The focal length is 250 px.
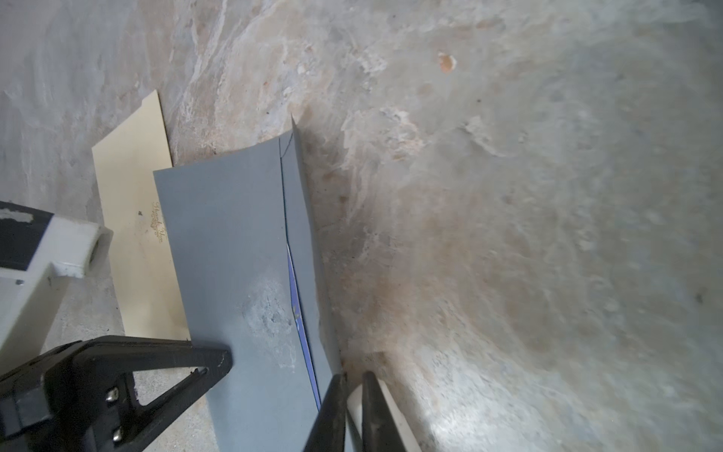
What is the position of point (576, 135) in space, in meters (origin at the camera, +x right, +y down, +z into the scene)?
(0.101, -0.045, 0.112)

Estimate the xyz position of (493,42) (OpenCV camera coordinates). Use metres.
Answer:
(0.072, -0.093, 0.125)

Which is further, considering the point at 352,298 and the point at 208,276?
the point at 208,276

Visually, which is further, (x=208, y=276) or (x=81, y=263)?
(x=208, y=276)

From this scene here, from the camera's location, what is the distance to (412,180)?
0.141m

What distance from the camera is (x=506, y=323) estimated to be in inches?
4.81

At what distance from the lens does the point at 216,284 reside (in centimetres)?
18.9

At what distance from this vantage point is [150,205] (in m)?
0.229

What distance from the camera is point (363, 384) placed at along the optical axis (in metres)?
0.100

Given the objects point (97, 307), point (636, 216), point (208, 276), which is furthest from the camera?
point (97, 307)

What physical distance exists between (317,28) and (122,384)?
239mm

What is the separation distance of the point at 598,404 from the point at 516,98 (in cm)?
13.3

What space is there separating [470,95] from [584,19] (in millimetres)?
49

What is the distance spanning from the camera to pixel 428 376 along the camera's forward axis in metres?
0.136

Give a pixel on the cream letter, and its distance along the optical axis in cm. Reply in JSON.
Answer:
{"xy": [137, 234], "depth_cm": 23.9}

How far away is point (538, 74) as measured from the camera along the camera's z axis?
11.8 cm

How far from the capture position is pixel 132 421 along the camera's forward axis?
0.152m

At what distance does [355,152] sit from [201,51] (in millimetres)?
170
